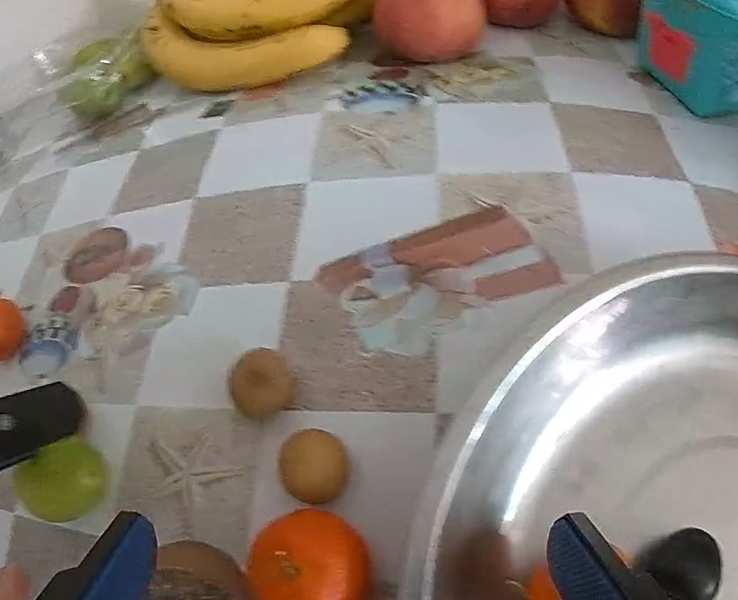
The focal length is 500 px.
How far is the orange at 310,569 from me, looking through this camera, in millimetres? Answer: 126
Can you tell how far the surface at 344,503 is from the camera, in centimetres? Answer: 16.7
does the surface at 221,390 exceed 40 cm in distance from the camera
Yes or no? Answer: No.
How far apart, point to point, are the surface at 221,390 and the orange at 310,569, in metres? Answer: 0.097
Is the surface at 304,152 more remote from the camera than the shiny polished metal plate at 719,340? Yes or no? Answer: Yes.
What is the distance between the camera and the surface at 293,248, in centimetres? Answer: 23.6
